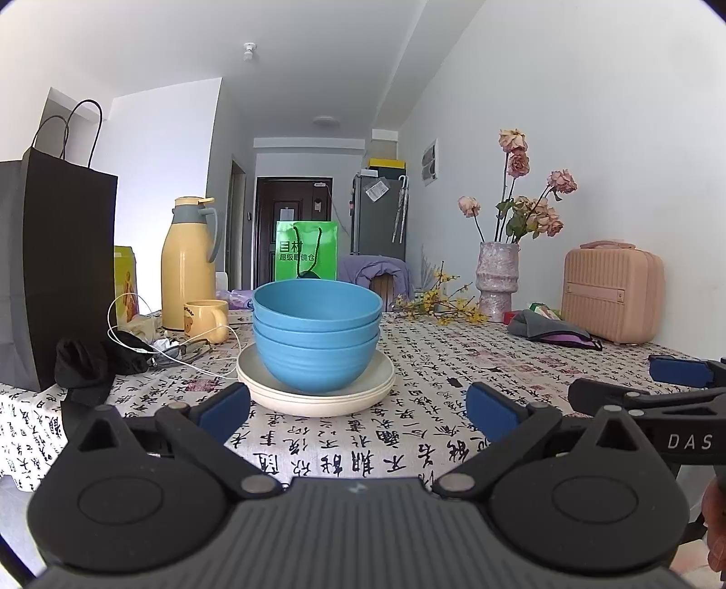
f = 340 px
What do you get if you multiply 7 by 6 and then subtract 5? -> You get 37, because 7 times 6 is 42 and 42 minus 5 is 37.
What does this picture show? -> A gripper faces a table with a patterned cloth in a white-walled room, holding stacked bowls, a jug, a mug, flowers and a small case.
From the camera's point of view, is the spot at (142, 351) or the calligraphy-print tablecloth @ (431, 362) farther away? -> calligraphy-print tablecloth @ (431, 362)
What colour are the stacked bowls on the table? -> Light blue
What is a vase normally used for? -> A vase is normally used to hold and display flowers.
